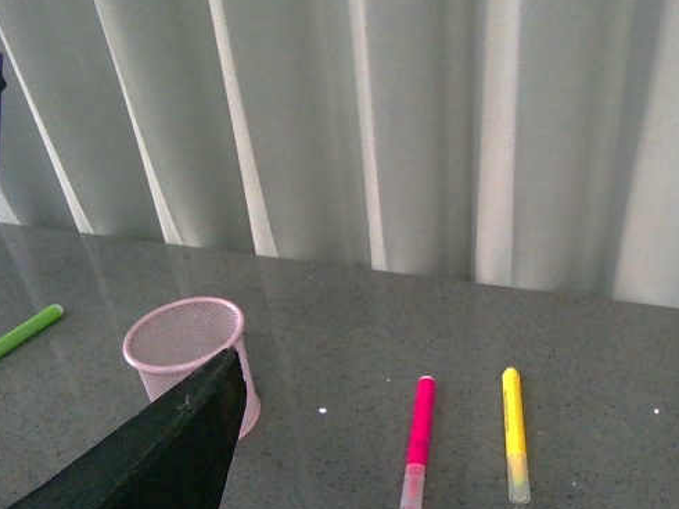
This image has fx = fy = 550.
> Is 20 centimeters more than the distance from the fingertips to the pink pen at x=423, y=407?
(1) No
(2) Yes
1
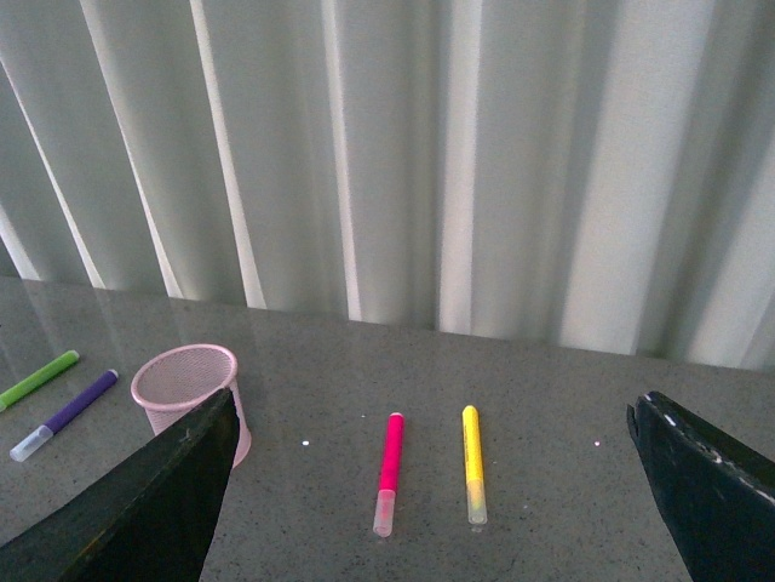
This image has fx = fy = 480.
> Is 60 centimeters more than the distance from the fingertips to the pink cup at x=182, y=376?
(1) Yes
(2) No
1
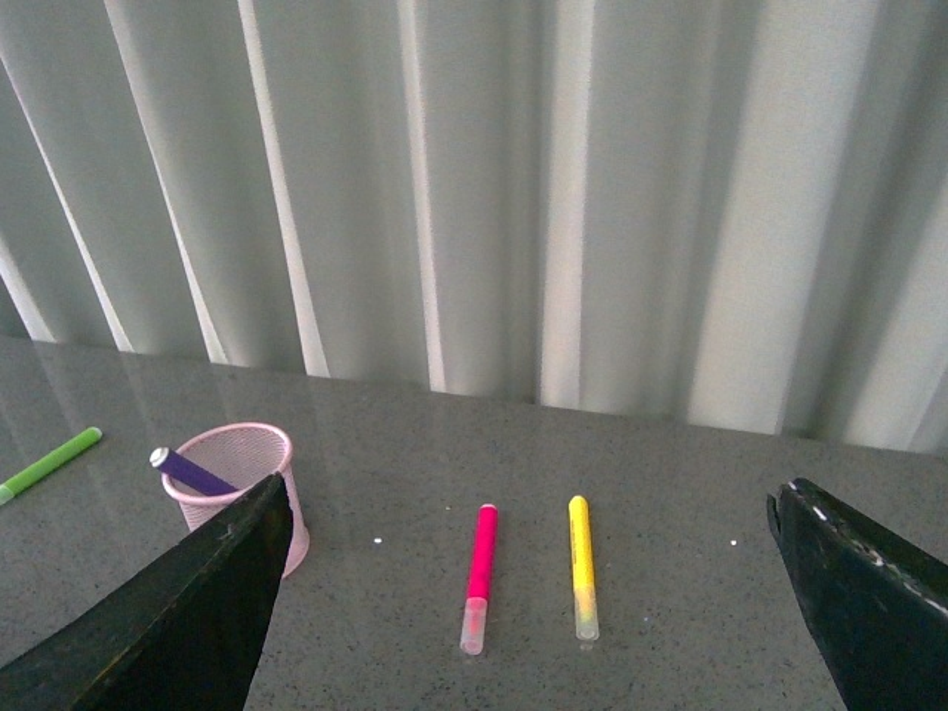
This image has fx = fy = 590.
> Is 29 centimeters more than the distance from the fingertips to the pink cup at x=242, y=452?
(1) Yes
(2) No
2
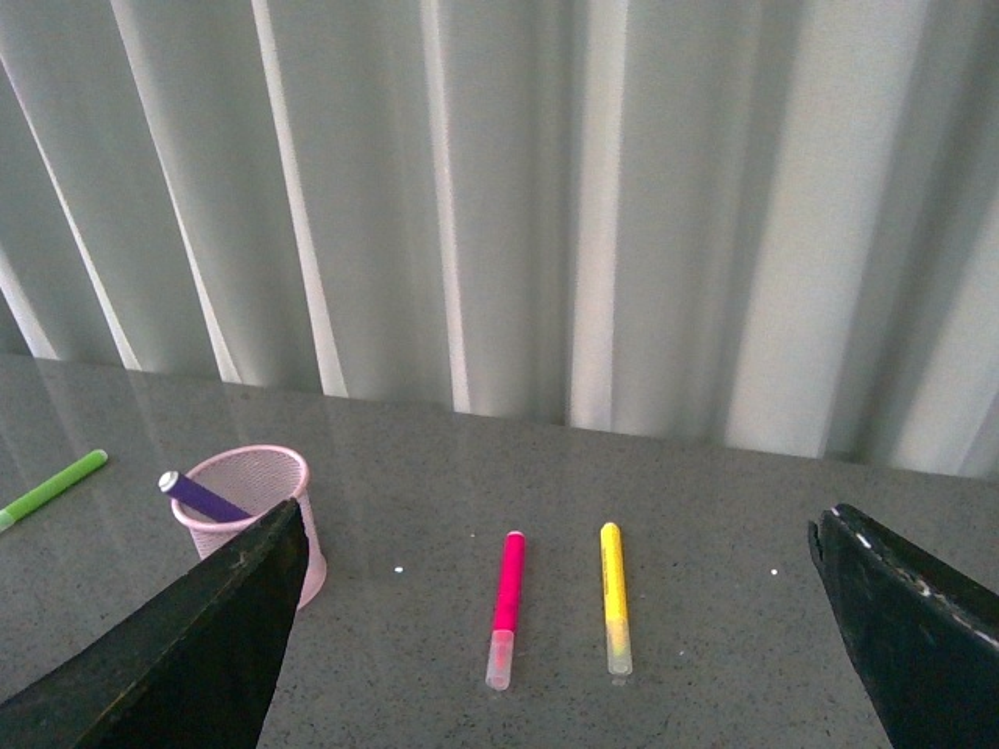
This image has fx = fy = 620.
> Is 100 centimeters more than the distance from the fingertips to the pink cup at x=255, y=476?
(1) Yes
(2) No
1
